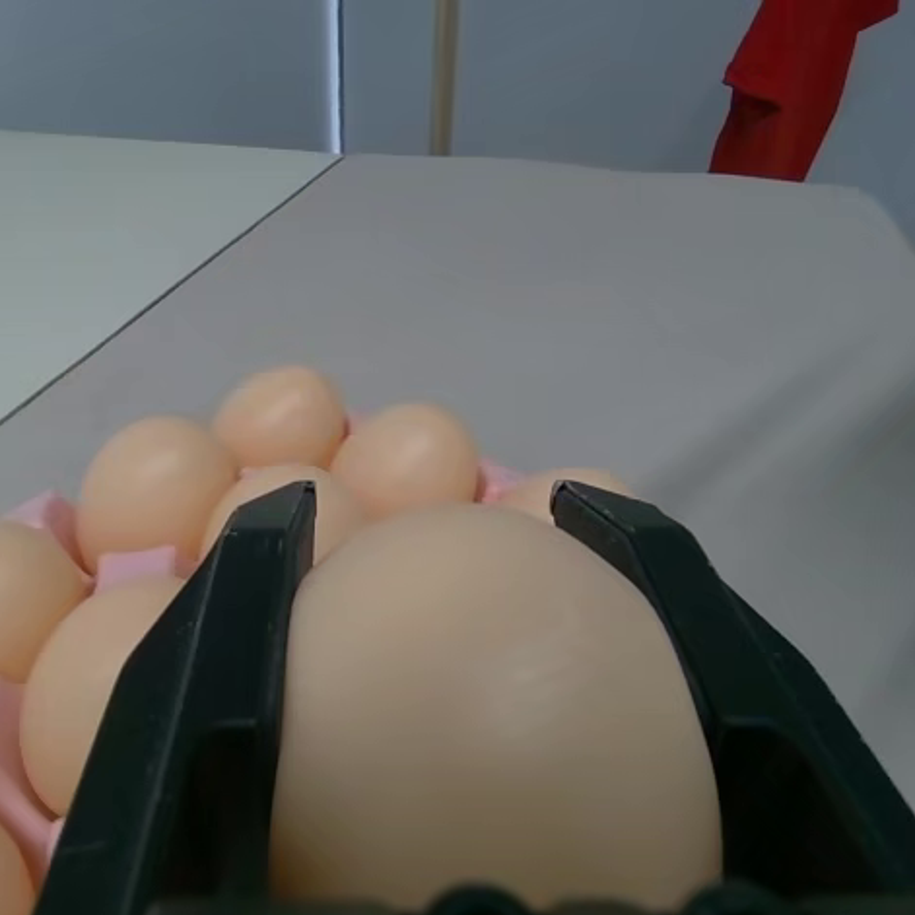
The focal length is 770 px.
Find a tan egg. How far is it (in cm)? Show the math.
Location: (492, 719)
Edges: (284, 707), (694, 707)
Apparent span = 694 − 284 = 410 px
Actual span ≈ 3.5 cm
Distance = focal length × actual span / apparent span = 770 × 3.5 / 410 = 6.6 cm
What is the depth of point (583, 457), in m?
0.265
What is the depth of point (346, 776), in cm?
6.2
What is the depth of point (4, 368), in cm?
32.6
